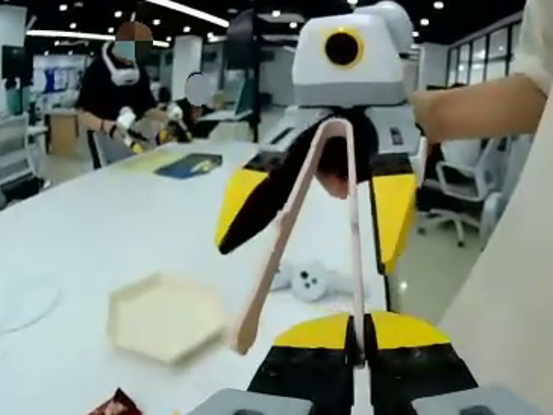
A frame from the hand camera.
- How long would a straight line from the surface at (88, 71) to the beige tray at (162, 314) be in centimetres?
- 133 centimeters
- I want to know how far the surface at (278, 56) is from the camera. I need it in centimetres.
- 552 centimeters
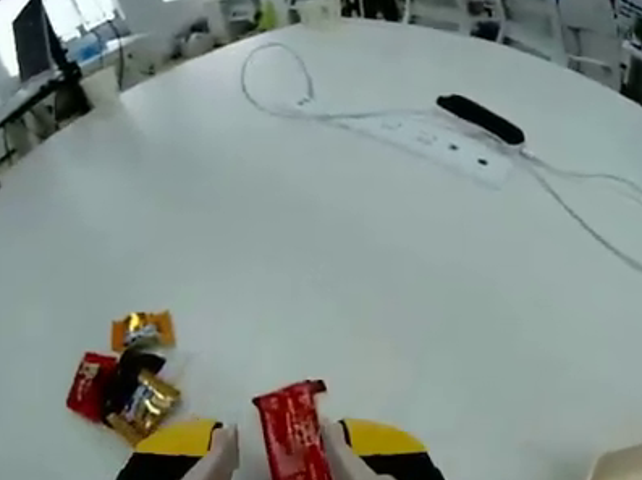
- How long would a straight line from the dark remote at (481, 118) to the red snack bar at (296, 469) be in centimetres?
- 36 centimeters
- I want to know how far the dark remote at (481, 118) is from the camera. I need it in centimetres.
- 33 centimeters
